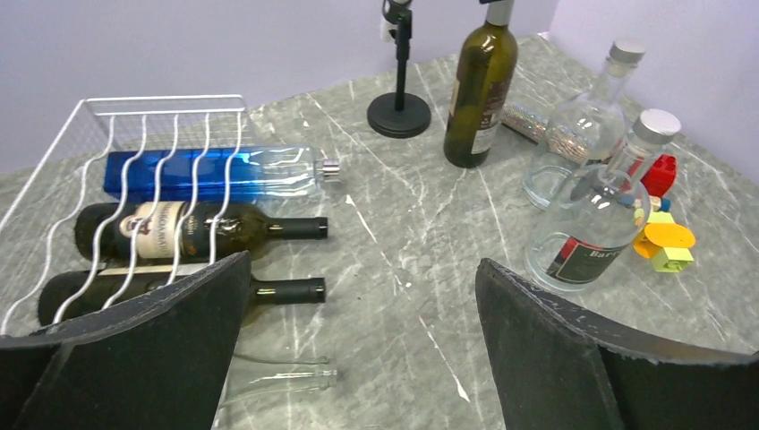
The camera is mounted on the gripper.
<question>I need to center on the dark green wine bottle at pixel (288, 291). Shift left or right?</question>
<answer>Left.</answer>
